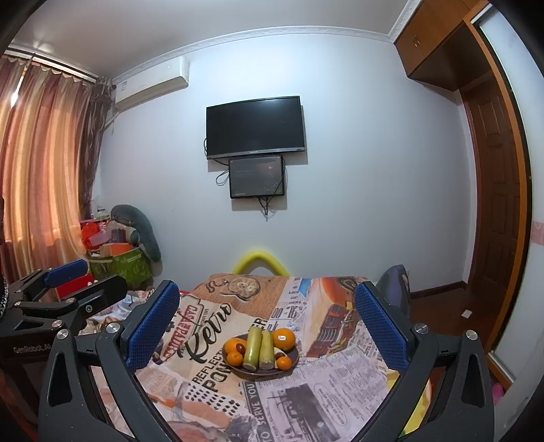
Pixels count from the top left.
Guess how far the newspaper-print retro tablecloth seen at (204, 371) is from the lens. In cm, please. The newspaper-print retro tablecloth seen at (204, 371) sits about 40.0 cm away.
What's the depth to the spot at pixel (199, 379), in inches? The camera is 14.6 in from the spot at pixel (199, 379).
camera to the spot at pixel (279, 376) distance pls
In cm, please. Its depth is about 39.1 cm.
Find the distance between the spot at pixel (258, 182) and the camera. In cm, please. The depth is 146.3 cm.
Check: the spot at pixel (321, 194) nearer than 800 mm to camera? No.
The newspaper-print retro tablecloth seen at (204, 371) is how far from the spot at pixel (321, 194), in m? approx 1.353 m
